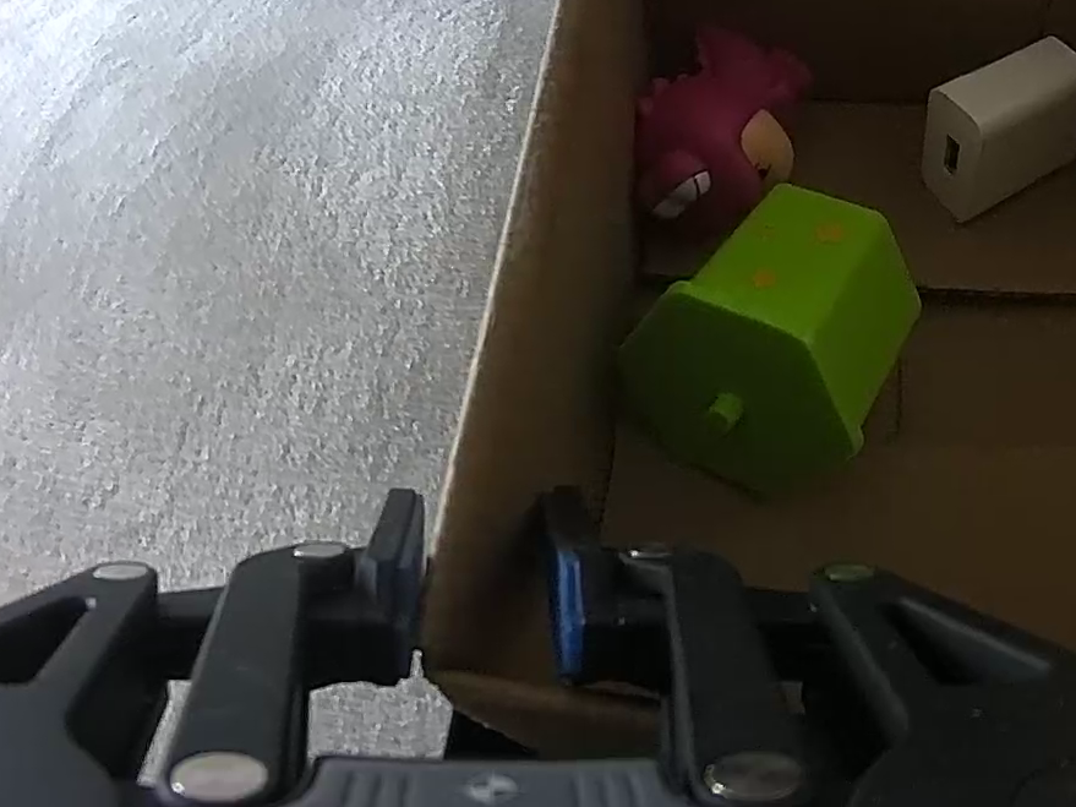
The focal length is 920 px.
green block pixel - (769, 359)
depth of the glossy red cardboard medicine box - no glossy red cardboard medicine box in this image
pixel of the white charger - (1008, 126)
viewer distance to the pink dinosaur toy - 0.207 m
